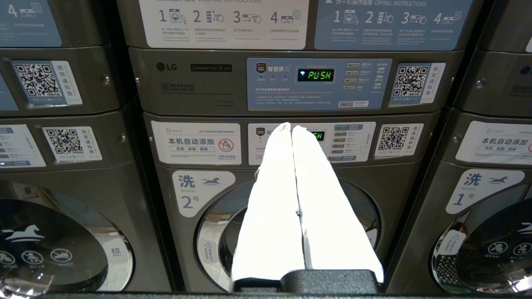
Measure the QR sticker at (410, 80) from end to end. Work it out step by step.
Actual size: about 6.1 cm
Edge pixels: (410, 66), (410, 96)
Size in the image = 96 - 66 = 30 px
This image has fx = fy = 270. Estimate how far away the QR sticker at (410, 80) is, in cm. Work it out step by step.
Distance = focal length * actual size / size in the image = 270 * 6.1 / 30 = 54.9 cm
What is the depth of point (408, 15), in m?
0.49
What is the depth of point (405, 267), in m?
0.89
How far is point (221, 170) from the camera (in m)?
0.64
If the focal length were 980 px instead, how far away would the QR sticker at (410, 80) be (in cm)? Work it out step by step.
Distance = focal length * actual size / size in the image = 980 * 6.1 / 30 = 199.3 cm
